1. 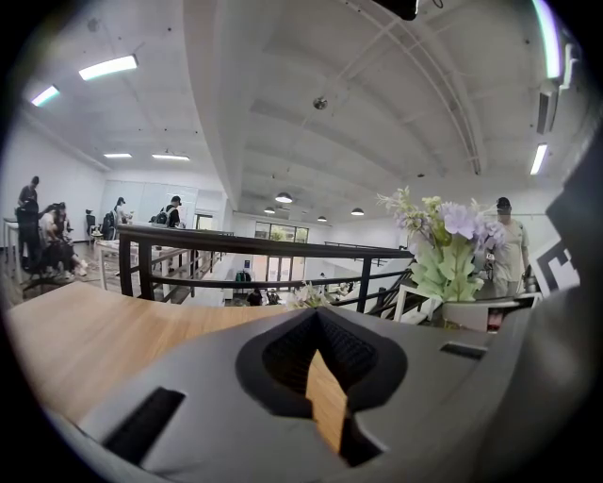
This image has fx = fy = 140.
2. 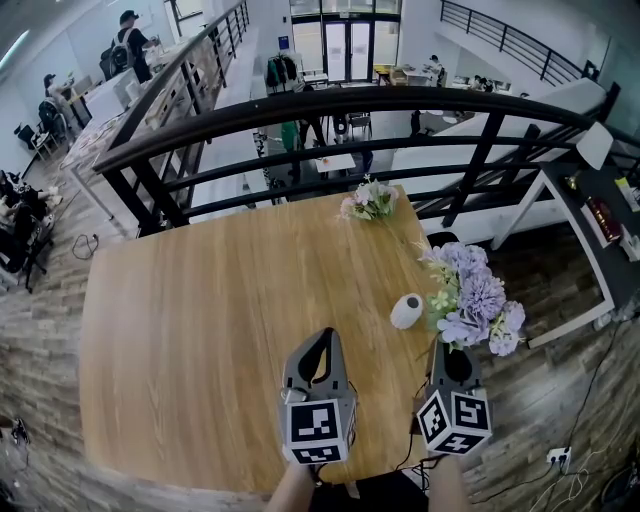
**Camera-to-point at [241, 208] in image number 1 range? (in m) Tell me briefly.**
5.8 m or so.

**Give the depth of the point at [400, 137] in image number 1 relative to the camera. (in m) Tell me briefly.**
2.5 m from the camera.

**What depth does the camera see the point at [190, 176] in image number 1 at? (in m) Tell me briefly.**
It's roughly 3.5 m from the lens.

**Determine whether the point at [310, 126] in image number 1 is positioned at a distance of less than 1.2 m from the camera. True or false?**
False

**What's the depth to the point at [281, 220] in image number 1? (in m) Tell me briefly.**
The depth is 6.0 m.

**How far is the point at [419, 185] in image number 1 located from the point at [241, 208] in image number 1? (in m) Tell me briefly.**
approx 7.2 m

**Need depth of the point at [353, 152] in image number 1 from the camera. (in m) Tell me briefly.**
That's 3.5 m.

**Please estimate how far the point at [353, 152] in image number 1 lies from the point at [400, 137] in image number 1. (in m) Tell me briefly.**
Somewhere around 1.3 m.

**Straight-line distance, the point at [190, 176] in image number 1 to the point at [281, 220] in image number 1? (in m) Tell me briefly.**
Best guess: 3.7 m.

